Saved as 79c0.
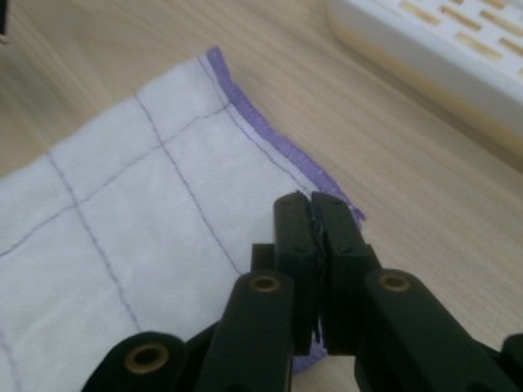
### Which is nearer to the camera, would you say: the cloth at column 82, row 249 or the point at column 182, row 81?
The closer one is the cloth at column 82, row 249.

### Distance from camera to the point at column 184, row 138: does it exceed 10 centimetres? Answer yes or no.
Yes

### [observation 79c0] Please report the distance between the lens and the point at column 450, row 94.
15.5 centimetres.

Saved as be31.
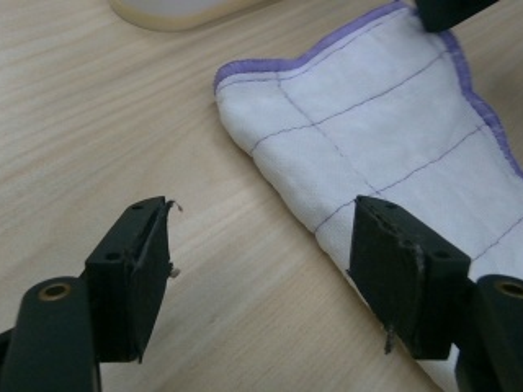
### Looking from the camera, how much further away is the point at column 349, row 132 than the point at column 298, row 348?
Approximately 4.8 centimetres.

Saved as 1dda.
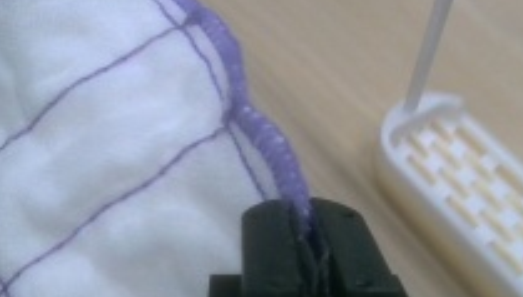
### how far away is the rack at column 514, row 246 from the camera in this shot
Roughly 27.0 centimetres.

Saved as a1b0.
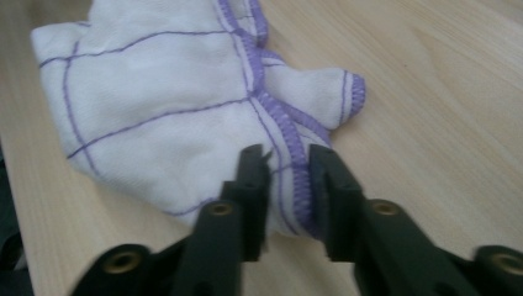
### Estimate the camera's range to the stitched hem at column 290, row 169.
Roughly 9.4 centimetres.

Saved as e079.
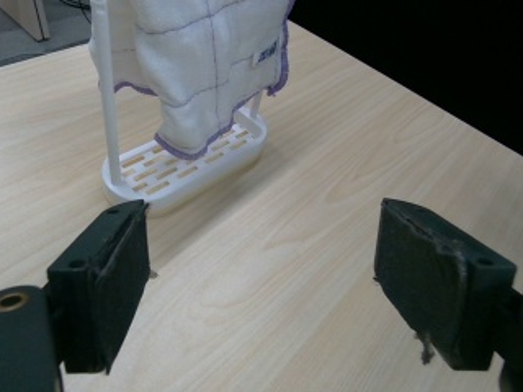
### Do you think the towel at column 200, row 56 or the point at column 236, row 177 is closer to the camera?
The towel at column 200, row 56 is nearer the lens.

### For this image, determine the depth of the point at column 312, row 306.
About 27.1 centimetres.

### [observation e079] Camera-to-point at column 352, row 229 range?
Around 32.9 centimetres.

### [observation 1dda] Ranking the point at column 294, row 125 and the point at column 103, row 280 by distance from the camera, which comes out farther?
The more distant is the point at column 294, row 125.

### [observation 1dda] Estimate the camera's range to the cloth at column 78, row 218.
Its depth is about 12.4 centimetres.

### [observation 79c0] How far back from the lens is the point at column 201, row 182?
About 15.6 centimetres.

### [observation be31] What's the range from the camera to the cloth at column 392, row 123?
Around 18.9 centimetres.

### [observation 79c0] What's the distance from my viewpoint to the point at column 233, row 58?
I'd say 19.2 centimetres.

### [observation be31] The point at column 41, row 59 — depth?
The point at column 41, row 59 sits about 17.5 centimetres away.

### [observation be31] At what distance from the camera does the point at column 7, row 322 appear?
About 11.4 centimetres.

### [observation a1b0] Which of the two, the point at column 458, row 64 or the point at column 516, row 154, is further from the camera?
The point at column 458, row 64 is deeper.

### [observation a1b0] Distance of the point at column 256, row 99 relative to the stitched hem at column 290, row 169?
Roughly 3.7 centimetres.

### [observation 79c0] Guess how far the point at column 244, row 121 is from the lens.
Depth: 17.3 centimetres.

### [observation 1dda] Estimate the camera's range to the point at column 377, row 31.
Maybe 38.1 centimetres.

